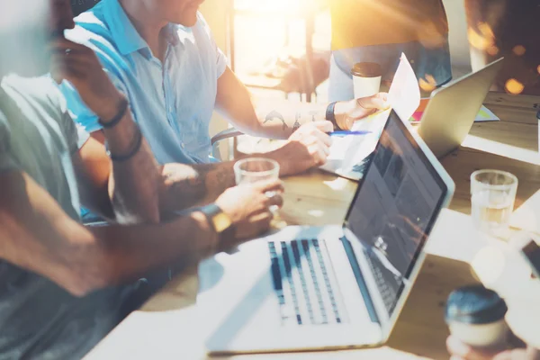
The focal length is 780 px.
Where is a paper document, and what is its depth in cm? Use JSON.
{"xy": [364, 145], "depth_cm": 147.7}
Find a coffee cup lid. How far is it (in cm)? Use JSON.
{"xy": [475, 306], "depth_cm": 94.0}
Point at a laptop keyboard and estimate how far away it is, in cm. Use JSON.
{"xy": [305, 283], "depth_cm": 110.6}
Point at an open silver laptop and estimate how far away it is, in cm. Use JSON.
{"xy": [337, 263], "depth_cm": 115.4}
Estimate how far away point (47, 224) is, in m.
1.10
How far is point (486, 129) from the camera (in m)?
1.72
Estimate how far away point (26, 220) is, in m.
1.08
